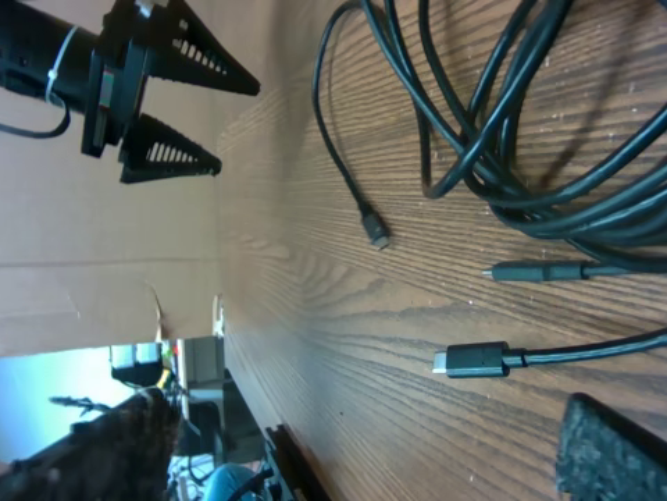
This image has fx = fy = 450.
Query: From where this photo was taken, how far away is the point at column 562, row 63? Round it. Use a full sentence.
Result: The point at column 562, row 63 has a depth from the camera of 15cm.
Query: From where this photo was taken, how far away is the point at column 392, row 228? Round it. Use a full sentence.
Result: The point at column 392, row 228 has a depth from the camera of 26cm.
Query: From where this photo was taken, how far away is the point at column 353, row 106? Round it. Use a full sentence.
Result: The point at column 353, row 106 has a depth from the camera of 30cm.
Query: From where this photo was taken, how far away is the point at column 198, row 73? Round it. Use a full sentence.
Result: The point at column 198, row 73 has a depth from the camera of 30cm.
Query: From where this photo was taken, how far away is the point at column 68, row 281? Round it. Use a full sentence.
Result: The point at column 68, row 281 has a depth from the camera of 80cm.
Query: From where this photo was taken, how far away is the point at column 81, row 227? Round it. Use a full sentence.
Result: The point at column 81, row 227 has a depth from the camera of 80cm.
